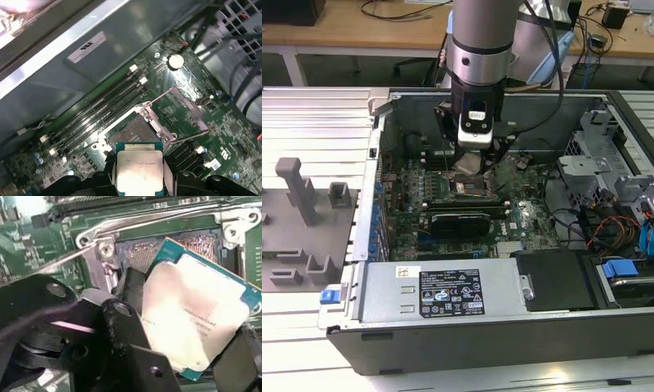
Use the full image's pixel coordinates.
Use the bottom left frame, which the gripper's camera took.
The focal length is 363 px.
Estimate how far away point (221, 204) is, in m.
0.194
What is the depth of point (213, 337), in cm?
15.0
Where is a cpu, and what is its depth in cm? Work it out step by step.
Position in the image: (191, 315)
Endpoints: (143, 287), (231, 337)
Apparent size = sqrt((231 - 143)^2 + (337 - 287)^2) = 101 px
True size: about 4.3 cm
Distance from the camera = focal length * true size / apparent size = 363 * 4.3 / 101 = 15.5 cm
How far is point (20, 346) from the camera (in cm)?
9.9
